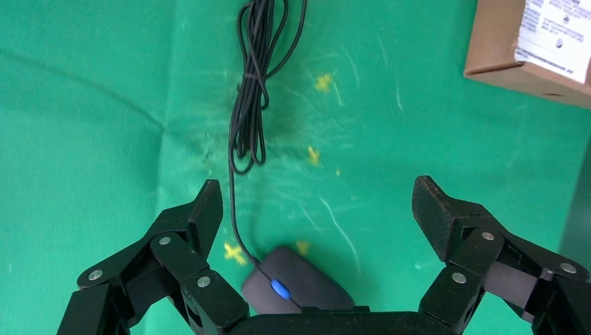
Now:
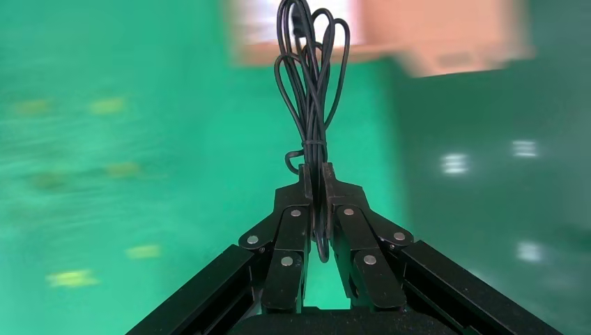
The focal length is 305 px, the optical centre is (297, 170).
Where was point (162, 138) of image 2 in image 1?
[373, 133]
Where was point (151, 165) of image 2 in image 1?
[353, 159]
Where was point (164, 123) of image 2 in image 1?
[380, 117]
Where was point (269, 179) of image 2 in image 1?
hidden
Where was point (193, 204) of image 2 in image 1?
[376, 213]
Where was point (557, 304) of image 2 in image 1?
out of view
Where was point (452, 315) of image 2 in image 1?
on the gripper
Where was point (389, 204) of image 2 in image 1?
hidden
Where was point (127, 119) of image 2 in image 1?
[349, 102]
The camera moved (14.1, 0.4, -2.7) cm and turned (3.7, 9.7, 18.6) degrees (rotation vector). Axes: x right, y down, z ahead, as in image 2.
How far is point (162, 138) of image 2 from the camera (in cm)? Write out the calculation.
In image 1: (373, 133)
Lens distortion: small
Without the rotation = (373, 133) rotated by (-3.7, -9.7, -18.6) degrees = (308, 140)
Shift in x = 308 - 162 = 146 px
Pixels from centre = 308 - 297 = 11 px
Depth = (focal length * move right - pixels from centre * move ahead) / shift = (305 * 14.1 - 11 * (-2.7)) / 146 = (4300.5 - (-29.7)) / 146 = 4330.2 / 146 = 29.7 cm
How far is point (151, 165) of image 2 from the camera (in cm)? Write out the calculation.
In image 1: (353, 159)
Lens distortion: small
Without the rotation = (353, 159) rotated by (-3.7, -9.7, -18.6) degrees = (298, 170)
Shift in x = 298 - 151 = 147 px
Pixels from centre = 298 - 297 = 1 px
Depth = (focal length * move right - pixels from centre * move ahead) / shift = (305 * 14.1 - 1 * (-2.7)) / 147 = (4300.5 - (-2.7)) / 147 = 4303.2 / 147 = 29.3 cm
